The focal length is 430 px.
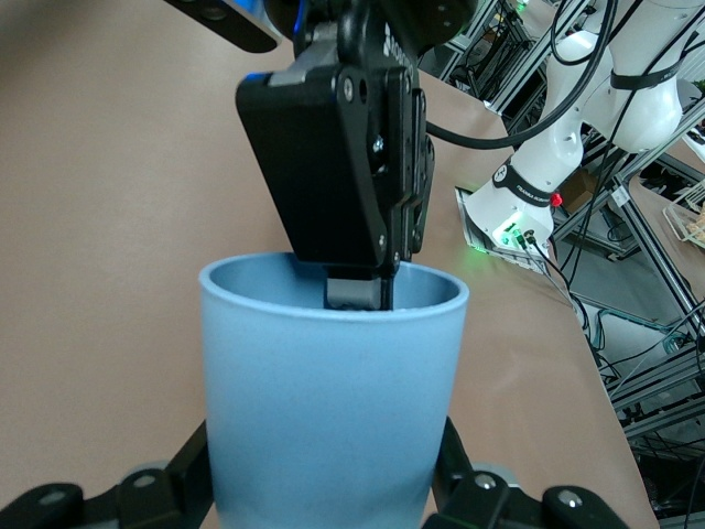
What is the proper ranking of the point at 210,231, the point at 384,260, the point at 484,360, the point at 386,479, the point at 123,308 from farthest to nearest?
1. the point at 484,360
2. the point at 210,231
3. the point at 123,308
4. the point at 384,260
5. the point at 386,479

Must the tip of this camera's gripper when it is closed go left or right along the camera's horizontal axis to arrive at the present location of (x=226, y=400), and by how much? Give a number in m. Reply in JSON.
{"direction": "left", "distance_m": 0.022}

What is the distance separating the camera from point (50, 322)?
0.450 meters

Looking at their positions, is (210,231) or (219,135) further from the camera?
(219,135)

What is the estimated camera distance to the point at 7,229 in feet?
1.612

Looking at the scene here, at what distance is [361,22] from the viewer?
0.396ft

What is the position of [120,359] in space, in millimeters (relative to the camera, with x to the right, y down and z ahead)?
(-254, 98, 457)

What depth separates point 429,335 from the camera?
0.104 meters

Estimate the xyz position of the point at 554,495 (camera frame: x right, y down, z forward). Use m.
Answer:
(0.048, 0.055, 0.103)

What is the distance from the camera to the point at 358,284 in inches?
5.74

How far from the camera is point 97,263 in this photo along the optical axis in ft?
1.684

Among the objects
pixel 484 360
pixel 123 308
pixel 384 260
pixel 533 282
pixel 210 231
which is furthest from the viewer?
pixel 533 282

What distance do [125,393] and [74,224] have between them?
23.8 cm

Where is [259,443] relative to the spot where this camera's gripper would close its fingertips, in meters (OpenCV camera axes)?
(-0.013, -0.019, -0.060)

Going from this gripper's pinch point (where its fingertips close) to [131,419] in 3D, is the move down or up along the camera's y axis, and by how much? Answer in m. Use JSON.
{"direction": "down", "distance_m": 0.089}

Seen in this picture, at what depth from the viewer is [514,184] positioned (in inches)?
36.00

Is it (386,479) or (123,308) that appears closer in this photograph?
(386,479)

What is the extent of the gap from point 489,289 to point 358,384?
0.776 m

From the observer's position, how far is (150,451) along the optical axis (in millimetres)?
417

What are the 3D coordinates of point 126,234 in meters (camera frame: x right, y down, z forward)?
(-0.301, -0.046, 0.556)

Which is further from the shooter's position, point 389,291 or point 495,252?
point 495,252

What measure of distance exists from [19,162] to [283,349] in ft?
2.103

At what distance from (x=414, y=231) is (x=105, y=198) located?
21.85 inches

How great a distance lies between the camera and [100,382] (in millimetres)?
436

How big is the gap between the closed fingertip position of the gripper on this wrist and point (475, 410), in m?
0.521

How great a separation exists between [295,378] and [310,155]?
2.42 inches

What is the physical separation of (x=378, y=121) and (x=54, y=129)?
67.0 centimetres
